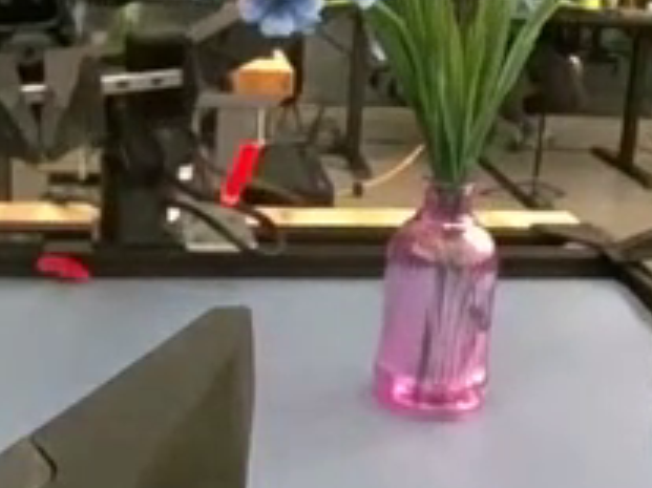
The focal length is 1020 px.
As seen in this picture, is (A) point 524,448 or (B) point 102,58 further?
(B) point 102,58

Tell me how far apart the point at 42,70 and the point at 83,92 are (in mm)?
25

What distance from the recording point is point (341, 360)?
63.4cm

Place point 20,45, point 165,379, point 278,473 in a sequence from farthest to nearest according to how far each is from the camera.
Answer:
point 20,45 > point 278,473 > point 165,379

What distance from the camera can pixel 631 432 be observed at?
22.14 inches

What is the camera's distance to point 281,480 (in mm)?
498

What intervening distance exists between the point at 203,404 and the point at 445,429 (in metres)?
0.487

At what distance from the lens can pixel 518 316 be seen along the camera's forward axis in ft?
2.368

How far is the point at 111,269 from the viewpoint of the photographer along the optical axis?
2.461 ft

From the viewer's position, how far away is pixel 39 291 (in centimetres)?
71.7

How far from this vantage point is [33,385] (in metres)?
0.579

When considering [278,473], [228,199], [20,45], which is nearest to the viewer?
[278,473]

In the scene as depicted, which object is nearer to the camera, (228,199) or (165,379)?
(165,379)

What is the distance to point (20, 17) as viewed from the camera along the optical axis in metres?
0.602

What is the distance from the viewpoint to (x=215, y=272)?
2.500 ft

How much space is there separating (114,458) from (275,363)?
1.819 feet

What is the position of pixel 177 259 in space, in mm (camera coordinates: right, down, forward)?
(-107, 11, 758)

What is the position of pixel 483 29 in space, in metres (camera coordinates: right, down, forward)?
(0.082, -0.112, 0.527)

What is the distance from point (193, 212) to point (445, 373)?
0.291 meters

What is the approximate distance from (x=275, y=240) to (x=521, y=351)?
0.717 feet

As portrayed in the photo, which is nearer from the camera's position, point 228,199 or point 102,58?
point 102,58

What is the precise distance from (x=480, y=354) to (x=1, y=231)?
0.383 meters

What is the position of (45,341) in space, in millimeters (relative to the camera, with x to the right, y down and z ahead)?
(-168, 58, 636)
